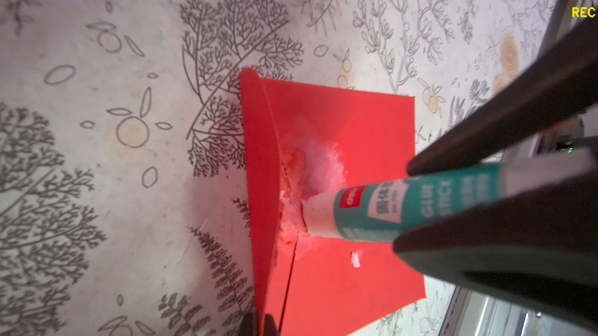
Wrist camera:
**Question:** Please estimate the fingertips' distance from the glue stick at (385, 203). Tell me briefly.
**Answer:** The glue stick at (385, 203) is located 0.060 metres from the end effector's fingertips.

